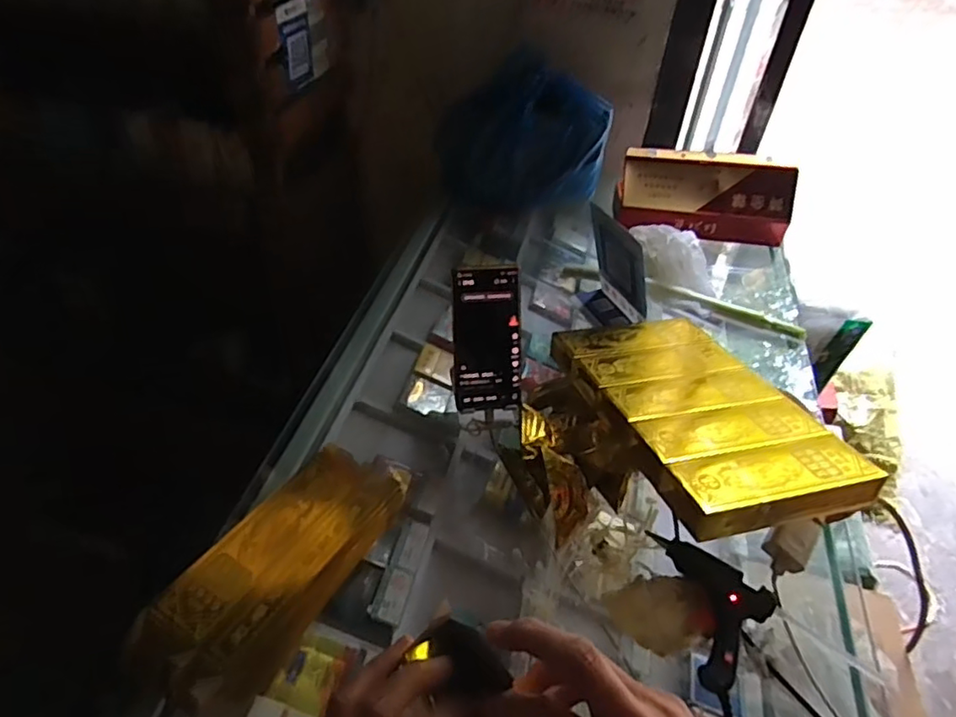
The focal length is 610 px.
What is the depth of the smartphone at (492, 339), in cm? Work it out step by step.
Edge pixels: (486, 266), (486, 410)
Real size parallel to the image plane ≈ 16.1 cm
Size in the image = 410 − 266 = 144 px
Distance from the camera = focal length × real size / size in the image = 610 × 16.1 / 144 = 68.2 cm
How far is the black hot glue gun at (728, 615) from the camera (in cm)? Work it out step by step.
Edge pixels: (661, 535), (717, 694)
Real size parallel to the image plane ≈ 15.5 cm
Size in the image = √((717 − 661)² + (694 − 535)²) = 169 px
Distance from the camera = focal length × real size / size in the image = 610 × 15.5 / 169 = 55.9 cm
